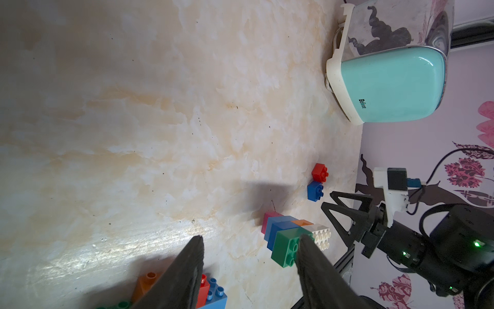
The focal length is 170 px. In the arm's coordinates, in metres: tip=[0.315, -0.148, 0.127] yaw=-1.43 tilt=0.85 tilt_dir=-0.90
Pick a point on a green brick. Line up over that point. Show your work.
Green brick: pixel (285, 247)
Where the gripper would land: (171, 195)
Error right in the picture ~ 0.100 m
Error up in the picture ~ -0.065 m
Picture right, in the arm's axes = (cos(yaw), sin(yaw)) = (cos(-1.43), sin(-1.43)) = (0.140, -0.990)
Picture up, in the arm's axes = (-sin(yaw), cos(yaw)) = (0.990, 0.140)
Move = error right * picture right + error up * picture up = 0.100 * (0.140, -0.990) + (-0.065) * (0.990, 0.140) = (-0.050, -0.108) m
Goal = tip + move = (0.315, -0.148) + (-0.050, -0.108) = (0.265, -0.256) m
Distance to move = sqrt((-0.050)**2 + (-0.108)**2) = 0.119 m
Lined up to begin with (within 0.02 m)? 0.119 >= 0.02, so no
